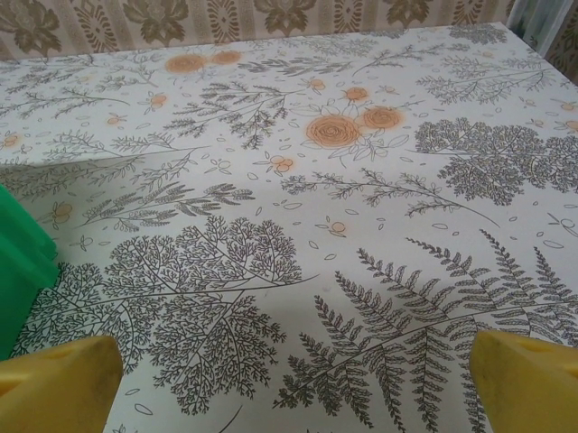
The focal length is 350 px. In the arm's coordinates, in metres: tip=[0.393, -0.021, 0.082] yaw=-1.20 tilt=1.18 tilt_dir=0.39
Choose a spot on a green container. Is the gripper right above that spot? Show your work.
Green container: at (29, 271)
Spot straight below the gripper: (303, 415)
Gap right in the image ≈ -0.131 m
Gap up in the image ≈ 0.060 m
Image right, in the arm's axes = (cos(yaw), sin(yaw)) = (cos(-1.20), sin(-1.20)) = (0.362, -0.932)
Image up, in the arm's axes = (-sin(yaw), cos(yaw)) = (0.932, 0.362)
Move = gap right * image right + gap up * image up = -0.131 * (0.362, -0.932) + 0.060 * (0.932, 0.362) = (0.008, 0.144) m
New position = tip + move = (0.393, -0.021) + (0.008, 0.144) = (0.401, 0.123) m
Length of the move = sqrt(0.008^2 + 0.144^2) = 0.144 m
Lined up (within 0.02 m)? 0.144 >= 0.02, so no
